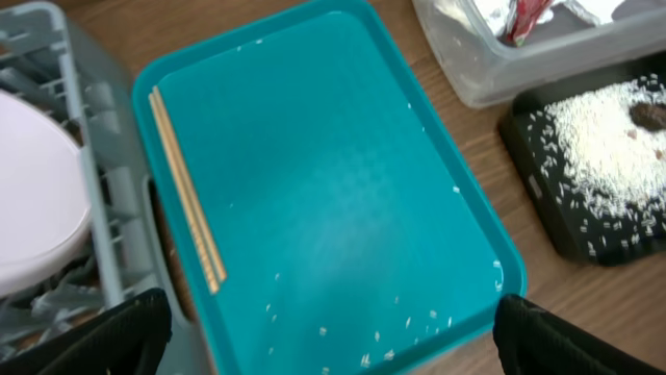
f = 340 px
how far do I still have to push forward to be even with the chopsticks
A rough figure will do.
25 centimetres
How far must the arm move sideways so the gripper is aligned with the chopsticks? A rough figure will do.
left 15 centimetres
